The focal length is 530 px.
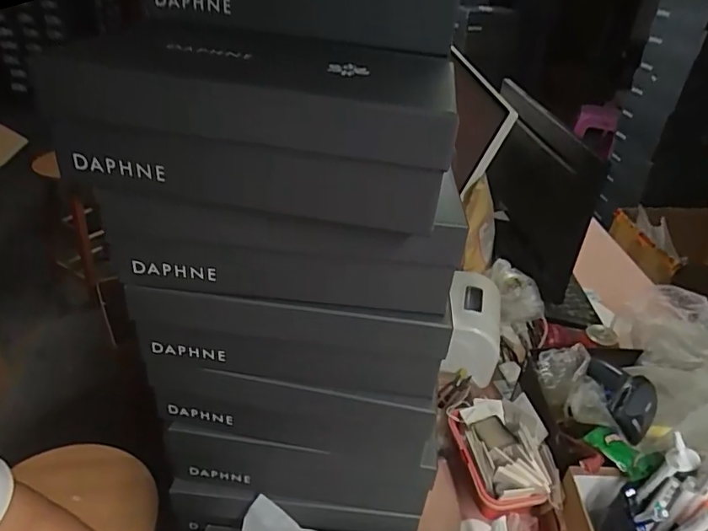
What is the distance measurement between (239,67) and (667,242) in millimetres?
1840

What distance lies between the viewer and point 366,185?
0.38 m

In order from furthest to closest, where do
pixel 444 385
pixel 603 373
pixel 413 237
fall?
pixel 444 385 → pixel 603 373 → pixel 413 237

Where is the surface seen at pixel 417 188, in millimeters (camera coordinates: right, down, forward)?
(46, -56, 384)

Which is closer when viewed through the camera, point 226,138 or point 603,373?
point 226,138

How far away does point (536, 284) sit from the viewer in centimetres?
108.4

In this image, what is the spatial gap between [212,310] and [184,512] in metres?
0.32

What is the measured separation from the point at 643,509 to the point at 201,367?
560 mm

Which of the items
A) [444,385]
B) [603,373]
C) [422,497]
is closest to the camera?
[422,497]

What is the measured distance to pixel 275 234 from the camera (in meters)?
0.42

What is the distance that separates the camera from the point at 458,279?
3.163ft

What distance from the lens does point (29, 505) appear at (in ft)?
1.14

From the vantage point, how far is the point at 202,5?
0.48 meters

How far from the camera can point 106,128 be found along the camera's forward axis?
0.39 m

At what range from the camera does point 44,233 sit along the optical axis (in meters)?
1.89

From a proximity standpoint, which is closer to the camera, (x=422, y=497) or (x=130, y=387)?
(x=422, y=497)

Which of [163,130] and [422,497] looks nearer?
[163,130]

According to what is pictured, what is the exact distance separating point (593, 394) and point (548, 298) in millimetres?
353

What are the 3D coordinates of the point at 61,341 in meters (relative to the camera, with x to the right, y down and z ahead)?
(-0.971, 0.253, 1.753)

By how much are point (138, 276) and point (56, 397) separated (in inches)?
61.62

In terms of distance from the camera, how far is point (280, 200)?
0.40 meters

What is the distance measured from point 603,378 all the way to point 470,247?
39.0 centimetres

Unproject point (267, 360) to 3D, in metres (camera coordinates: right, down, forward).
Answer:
(-0.083, 0.091, 0.509)
